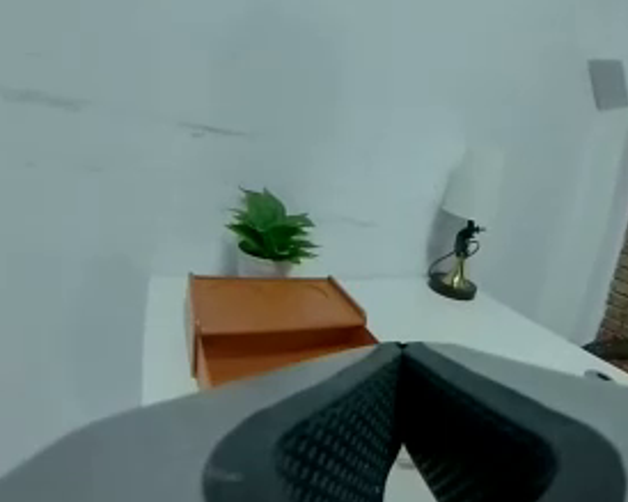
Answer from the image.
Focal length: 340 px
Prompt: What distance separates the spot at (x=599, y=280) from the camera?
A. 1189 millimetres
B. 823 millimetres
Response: A

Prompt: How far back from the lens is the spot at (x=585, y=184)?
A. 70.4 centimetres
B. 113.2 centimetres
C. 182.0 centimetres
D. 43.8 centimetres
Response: B

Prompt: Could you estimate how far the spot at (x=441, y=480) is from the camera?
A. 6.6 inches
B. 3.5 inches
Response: B

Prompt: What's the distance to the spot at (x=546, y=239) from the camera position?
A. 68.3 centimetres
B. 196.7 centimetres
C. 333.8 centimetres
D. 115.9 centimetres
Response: D

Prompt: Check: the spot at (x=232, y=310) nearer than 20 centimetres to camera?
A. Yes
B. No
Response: B

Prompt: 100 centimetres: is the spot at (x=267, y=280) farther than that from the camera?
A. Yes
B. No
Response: B

